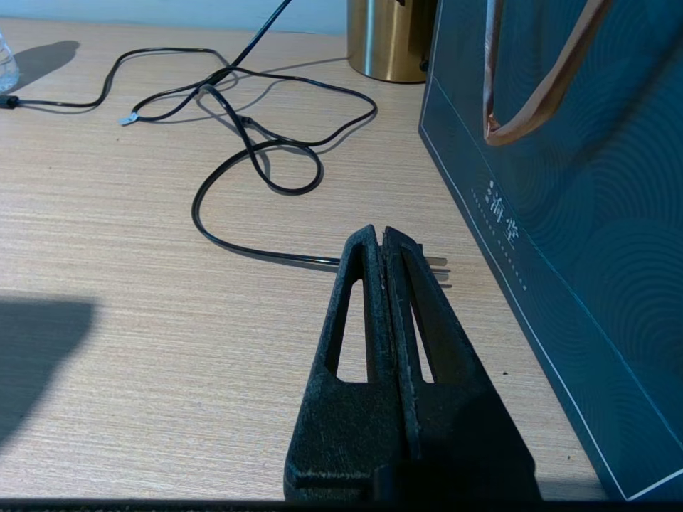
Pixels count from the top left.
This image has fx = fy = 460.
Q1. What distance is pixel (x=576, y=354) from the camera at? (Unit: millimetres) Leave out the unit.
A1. 205

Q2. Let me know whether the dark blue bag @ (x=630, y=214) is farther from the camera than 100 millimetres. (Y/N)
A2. Y.

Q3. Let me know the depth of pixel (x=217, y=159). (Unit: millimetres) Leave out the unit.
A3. 362

